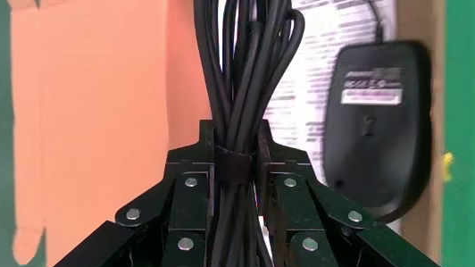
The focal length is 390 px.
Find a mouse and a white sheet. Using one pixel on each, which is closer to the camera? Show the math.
Mouse: pixel (377, 130), depth ~ 21.0 cm
White sheet: pixel (334, 15), depth ~ 24.2 cm
Comparison: 21.0 < 24.2
Closer to the camera: mouse
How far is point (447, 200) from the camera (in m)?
0.213
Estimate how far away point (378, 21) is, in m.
0.226
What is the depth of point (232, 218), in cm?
15.2
